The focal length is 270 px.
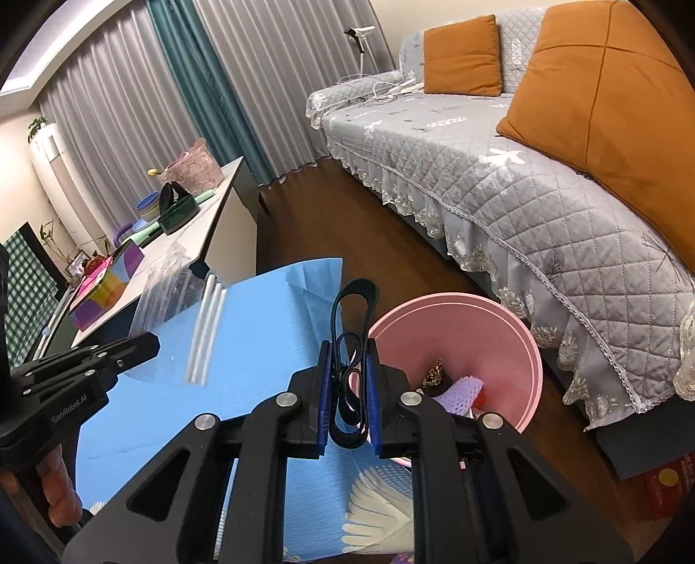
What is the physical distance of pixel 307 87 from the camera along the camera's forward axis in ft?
5.58

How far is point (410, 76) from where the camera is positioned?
130.2 centimetres

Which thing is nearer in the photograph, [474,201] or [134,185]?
[474,201]

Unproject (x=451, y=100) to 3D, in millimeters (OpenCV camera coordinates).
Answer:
(418, -752, 829)

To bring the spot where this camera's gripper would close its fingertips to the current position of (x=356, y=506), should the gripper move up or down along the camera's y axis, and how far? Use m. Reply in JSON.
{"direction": "down", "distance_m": 0.191}

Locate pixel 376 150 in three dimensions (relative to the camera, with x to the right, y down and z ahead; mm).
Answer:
(95, -443, 792)

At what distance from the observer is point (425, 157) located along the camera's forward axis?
53.4 cm

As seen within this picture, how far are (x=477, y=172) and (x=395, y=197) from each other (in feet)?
1.50

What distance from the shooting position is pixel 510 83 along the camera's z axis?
0.69 metres

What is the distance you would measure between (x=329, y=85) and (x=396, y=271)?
1.85 meters

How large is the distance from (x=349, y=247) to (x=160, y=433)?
0.89 m

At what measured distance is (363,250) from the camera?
1.00m

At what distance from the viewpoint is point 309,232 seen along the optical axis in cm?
123.5

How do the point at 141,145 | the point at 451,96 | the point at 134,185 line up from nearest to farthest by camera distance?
the point at 451,96 → the point at 141,145 → the point at 134,185

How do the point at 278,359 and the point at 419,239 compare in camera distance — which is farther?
the point at 419,239

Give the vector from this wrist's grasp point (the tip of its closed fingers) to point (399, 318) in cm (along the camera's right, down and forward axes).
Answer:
(7.6, 1.2, 25.9)

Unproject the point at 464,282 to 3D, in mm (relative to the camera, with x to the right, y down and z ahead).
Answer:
(341, -8, 729)

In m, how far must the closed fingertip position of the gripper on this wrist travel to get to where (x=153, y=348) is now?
0.14

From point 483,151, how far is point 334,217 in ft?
3.08

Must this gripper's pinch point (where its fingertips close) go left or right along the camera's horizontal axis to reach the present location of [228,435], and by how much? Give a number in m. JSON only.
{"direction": "left", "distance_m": 0.036}

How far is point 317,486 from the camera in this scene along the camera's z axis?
0.21m

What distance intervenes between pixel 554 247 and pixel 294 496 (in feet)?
1.45

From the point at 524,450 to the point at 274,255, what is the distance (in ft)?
3.98

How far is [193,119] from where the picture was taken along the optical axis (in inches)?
61.23

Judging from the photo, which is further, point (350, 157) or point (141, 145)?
point (141, 145)

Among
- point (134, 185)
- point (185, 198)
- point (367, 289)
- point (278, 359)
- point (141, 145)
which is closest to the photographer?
point (367, 289)

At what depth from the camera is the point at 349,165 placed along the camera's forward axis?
4.157ft
